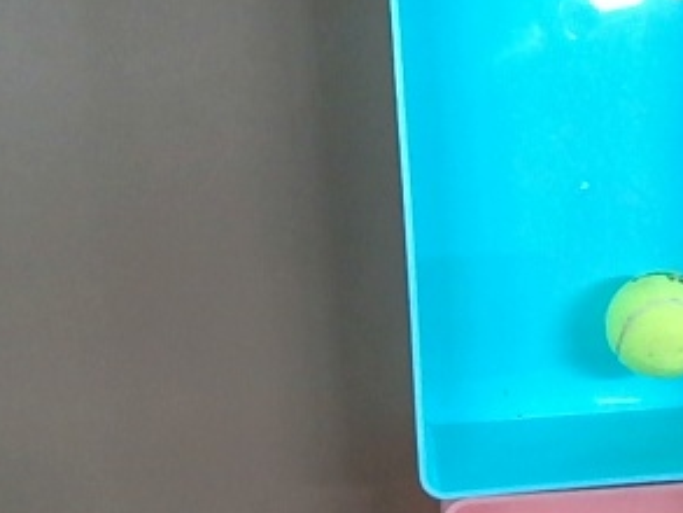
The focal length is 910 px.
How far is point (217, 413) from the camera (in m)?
0.597
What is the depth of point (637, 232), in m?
0.570
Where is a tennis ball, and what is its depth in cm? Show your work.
Pixel: (660, 313)
Edges: (664, 273), (664, 376)
Span in pixels = 376 - 273 = 103 px
True span ≈ 6.2 cm
Depth = focal length · true span / span in pixels = 910 · 6.2 / 103 = 54.8 cm
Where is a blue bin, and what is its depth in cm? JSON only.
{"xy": [635, 50], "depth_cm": 54.7}
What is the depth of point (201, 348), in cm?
58.8
